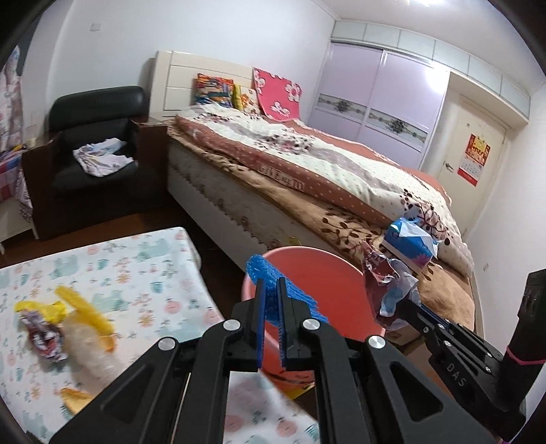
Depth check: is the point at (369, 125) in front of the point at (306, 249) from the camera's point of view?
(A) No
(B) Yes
A
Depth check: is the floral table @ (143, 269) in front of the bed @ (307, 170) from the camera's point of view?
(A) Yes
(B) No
A
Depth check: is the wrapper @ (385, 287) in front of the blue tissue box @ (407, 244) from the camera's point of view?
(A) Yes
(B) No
A
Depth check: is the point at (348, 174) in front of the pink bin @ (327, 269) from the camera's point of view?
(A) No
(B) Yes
A
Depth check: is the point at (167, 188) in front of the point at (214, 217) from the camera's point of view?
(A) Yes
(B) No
B
